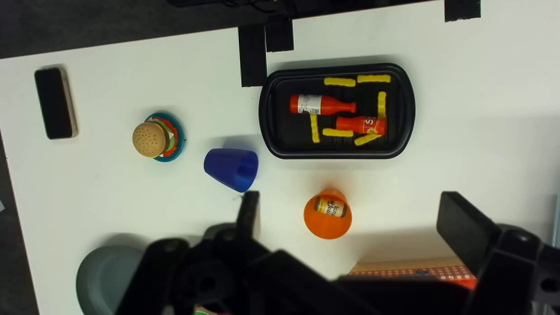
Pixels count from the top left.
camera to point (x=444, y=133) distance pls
54.2 centimeters.
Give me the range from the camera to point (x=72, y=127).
71.9 centimeters.
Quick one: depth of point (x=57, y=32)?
159.9 centimeters.
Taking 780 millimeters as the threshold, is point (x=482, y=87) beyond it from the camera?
No.
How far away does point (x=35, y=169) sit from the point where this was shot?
77.7 centimeters.
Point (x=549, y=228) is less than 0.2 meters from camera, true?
No.
